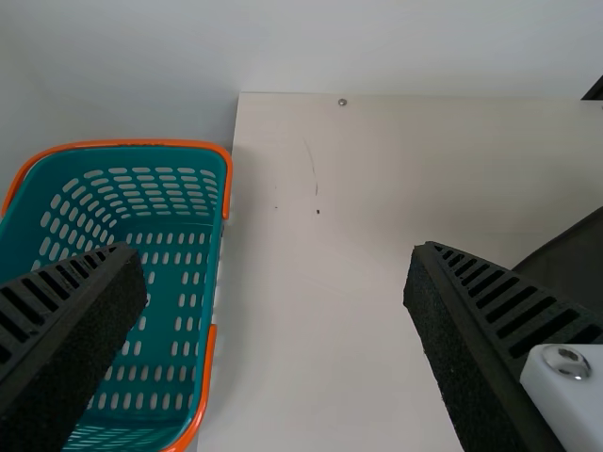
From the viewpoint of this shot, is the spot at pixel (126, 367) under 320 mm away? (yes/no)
no

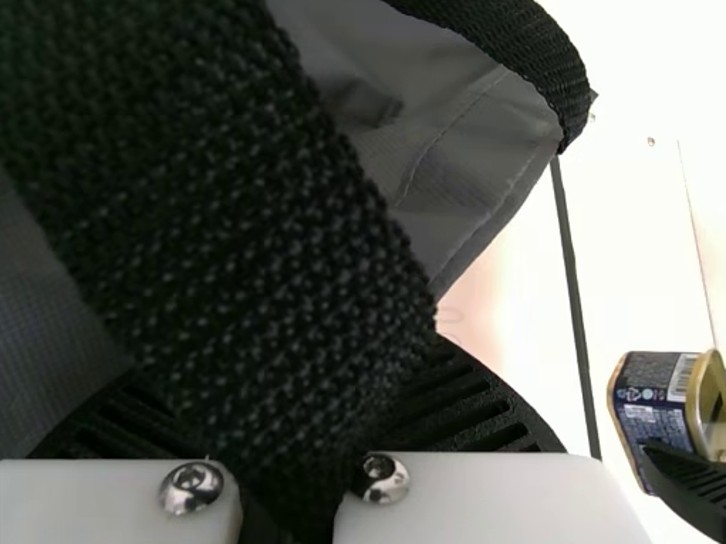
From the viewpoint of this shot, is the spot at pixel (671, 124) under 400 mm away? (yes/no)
no

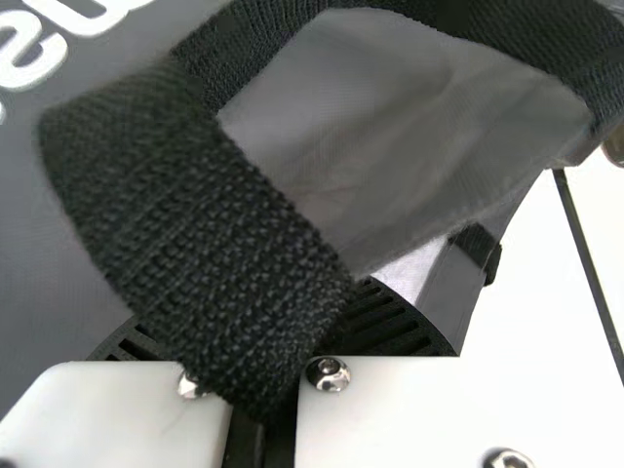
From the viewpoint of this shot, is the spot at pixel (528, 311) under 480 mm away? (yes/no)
yes

